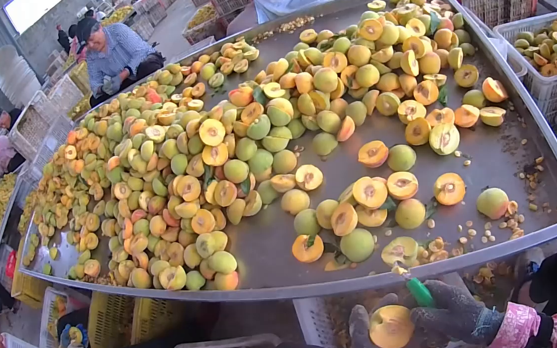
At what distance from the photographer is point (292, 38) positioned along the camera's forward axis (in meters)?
1.168

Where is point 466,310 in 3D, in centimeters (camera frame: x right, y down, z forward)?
(20.8, 16.9, 28.4)

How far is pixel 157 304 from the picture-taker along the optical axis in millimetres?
986

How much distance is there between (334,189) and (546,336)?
527 millimetres

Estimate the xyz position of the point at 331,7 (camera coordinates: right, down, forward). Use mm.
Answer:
(187, -672, 1096)

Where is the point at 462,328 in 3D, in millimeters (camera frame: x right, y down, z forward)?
(201, 191, 279)

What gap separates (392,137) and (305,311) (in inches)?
18.25

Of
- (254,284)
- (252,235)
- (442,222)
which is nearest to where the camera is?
(442,222)

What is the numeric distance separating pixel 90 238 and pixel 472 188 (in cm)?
116.7

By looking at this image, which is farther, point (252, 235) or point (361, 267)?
point (252, 235)

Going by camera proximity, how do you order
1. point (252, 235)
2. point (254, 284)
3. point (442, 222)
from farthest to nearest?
point (252, 235), point (254, 284), point (442, 222)

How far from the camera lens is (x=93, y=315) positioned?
0.990m

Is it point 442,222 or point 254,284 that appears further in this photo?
point 254,284

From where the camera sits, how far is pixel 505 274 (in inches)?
26.54

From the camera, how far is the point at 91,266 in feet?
2.799

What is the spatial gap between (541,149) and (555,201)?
0.125 metres

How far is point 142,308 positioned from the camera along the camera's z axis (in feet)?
3.000

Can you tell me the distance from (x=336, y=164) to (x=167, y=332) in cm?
89.0

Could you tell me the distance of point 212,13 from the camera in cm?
214.3

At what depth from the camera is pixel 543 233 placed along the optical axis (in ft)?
1.158

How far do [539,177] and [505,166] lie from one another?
0.079m

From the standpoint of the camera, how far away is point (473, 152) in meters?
0.543
